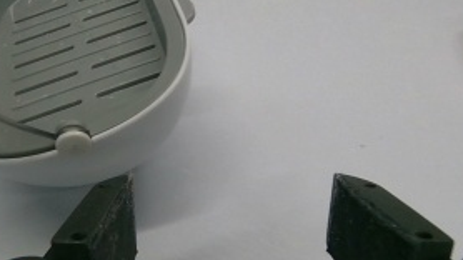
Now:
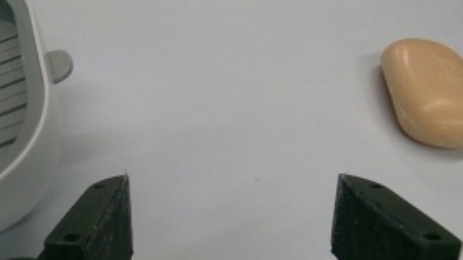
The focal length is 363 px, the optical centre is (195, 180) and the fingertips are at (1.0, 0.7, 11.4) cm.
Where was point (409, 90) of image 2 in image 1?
out of view
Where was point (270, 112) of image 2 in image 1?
[369, 84]
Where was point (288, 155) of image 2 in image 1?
[390, 128]
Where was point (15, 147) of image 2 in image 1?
[160, 82]
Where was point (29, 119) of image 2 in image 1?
[171, 55]
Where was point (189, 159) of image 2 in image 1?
[290, 126]
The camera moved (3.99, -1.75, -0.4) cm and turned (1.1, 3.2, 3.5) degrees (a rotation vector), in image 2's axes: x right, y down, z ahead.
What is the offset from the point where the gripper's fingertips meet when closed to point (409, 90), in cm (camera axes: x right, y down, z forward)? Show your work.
Match in image 1: out of view, so can't triangulate
Depth by eye ~ 21.3 cm
Right of the camera = (x - centre x) * depth / focal length = (409 - 195) * 21.3 / 363 = 12.6 cm
Down from the camera = (y - centre y) * depth / focal length = (90 - 180) * 21.3 / 363 = -5.3 cm
From the fingertips = (right, down, depth) - fingertips = (12.6, -5.3, 21.3) - (1.0, 0.7, 11.4) = (11.6, -6.0, 9.9) cm
Would the fingertips close on that exact spot? no
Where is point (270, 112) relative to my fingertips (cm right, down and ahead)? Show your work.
Match in image 1: (369, 84)
Lens distortion: small
With the camera's turn undone = (369, 84) rotated by (-1.1, -3.2, -3.5) degrees = (338, 84)
Disparity in x = 338 - 270 = 68 px
Pixels from centre = 338 - 195 = 143 px
Depth = (focal length * move right - pixels from centre * move ahead) / disparity = (363 * 3.99 - 143 * (-0.4)) / 68 = (1448.37 - (-57.2)) / 68 = 1505.57 / 68 = 22.1 cm
Right of the camera = (x - centre x) * depth / focal length = (270 - 195) * 22.1 / 363 = 4.6 cm
Down from the camera = (y - centre y) * depth / focal length = (112 - 180) * 22.1 / 363 = -4.1 cm
From the fingertips = (right, down, depth) - fingertips = (4.6, -4.1, 22.1) - (1.0, 0.7, 11.4) = (3.6, -4.8, 10.7) cm
Would the fingertips close on that exact spot? no
